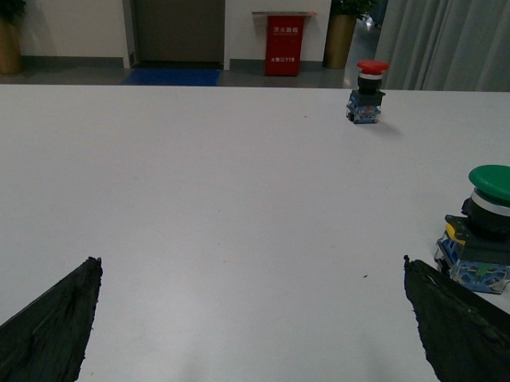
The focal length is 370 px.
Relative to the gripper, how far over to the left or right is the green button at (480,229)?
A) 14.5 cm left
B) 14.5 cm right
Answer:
B
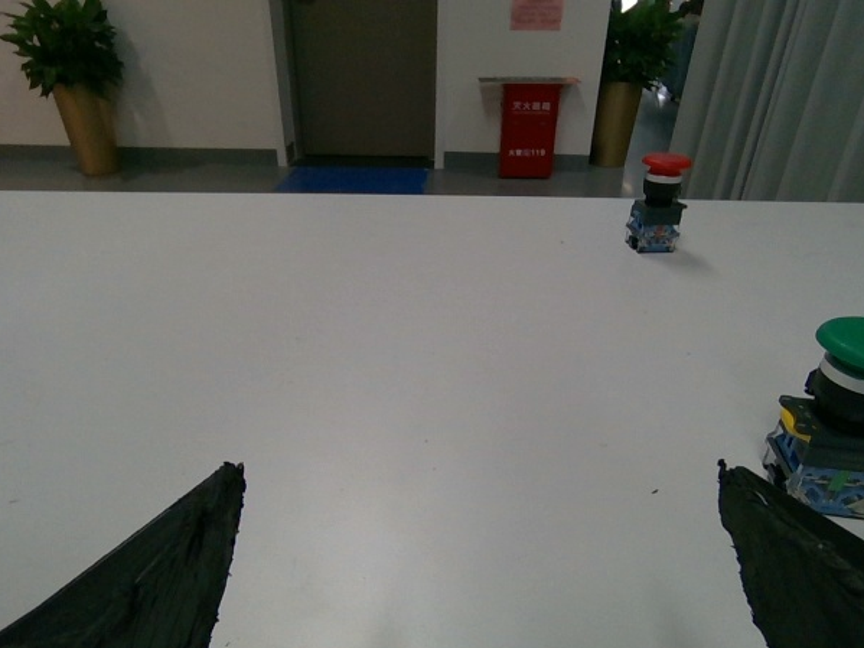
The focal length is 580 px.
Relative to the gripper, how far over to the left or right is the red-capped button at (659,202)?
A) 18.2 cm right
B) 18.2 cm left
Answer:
A
